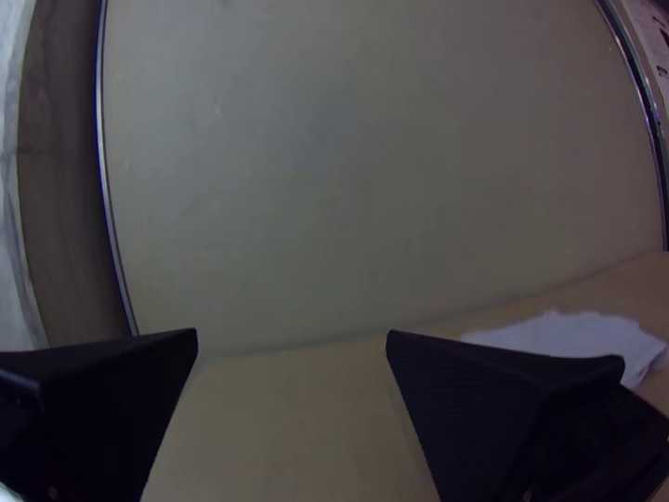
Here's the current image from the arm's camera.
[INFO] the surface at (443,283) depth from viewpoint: 589 millimetres.
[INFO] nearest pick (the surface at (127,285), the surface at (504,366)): The surface at (504,366).
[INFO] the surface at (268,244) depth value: 574 millimetres.
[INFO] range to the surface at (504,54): 545 millimetres.
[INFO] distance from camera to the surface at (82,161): 493 millimetres.
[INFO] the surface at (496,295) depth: 593 millimetres.
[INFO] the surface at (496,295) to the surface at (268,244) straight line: 464 millimetres.
